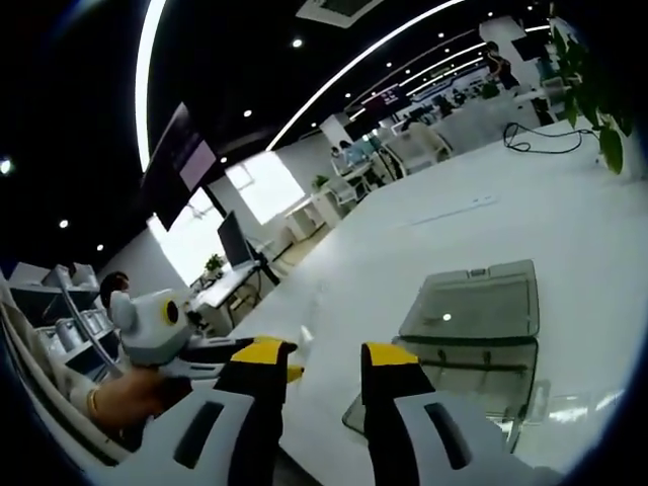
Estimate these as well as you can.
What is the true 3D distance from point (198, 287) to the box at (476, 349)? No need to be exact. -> about 3.5 meters
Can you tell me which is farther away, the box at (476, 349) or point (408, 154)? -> point (408, 154)
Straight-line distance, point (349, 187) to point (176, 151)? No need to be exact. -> about 3.1 meters
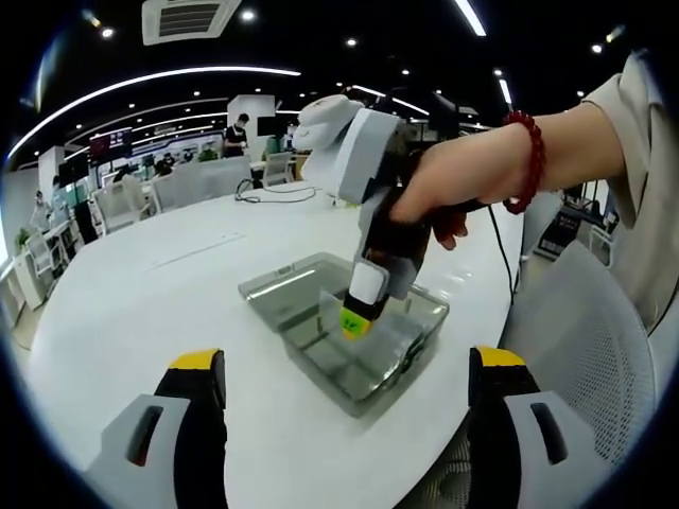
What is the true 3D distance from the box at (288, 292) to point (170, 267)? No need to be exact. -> about 0.3 meters
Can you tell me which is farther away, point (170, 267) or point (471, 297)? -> point (170, 267)
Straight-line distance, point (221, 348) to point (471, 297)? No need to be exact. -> about 0.4 meters
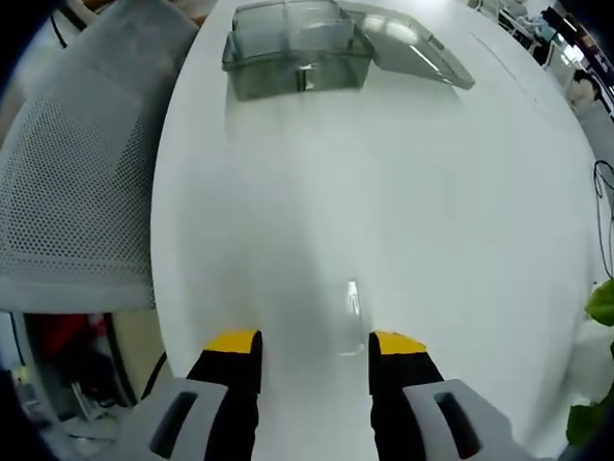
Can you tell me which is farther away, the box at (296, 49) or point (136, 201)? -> point (136, 201)
